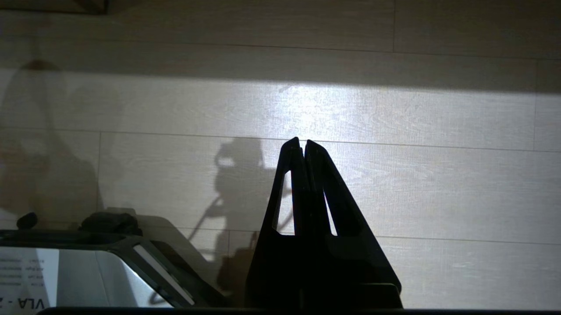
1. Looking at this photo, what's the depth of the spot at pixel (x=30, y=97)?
595 millimeters.
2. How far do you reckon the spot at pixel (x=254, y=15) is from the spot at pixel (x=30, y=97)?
503 millimeters.
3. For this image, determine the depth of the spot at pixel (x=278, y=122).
597 millimeters.
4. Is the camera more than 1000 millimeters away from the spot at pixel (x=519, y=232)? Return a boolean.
False
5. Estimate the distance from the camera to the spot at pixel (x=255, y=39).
598 millimeters.
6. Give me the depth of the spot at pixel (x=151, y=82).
597 millimeters.
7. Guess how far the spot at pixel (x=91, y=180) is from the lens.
595 millimeters.
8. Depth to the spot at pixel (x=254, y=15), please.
598 millimeters.
